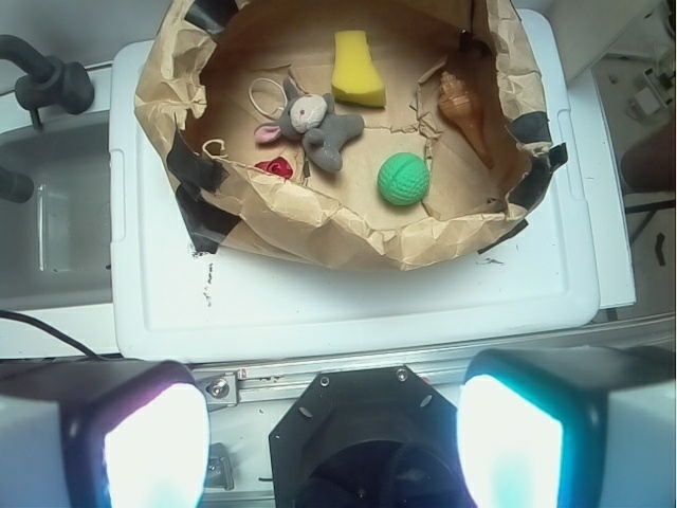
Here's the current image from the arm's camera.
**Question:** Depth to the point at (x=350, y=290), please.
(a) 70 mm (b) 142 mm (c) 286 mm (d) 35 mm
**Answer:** c

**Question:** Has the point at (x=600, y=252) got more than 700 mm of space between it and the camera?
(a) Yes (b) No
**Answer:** b

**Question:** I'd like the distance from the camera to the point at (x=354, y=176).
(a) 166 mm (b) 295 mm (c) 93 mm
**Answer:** b

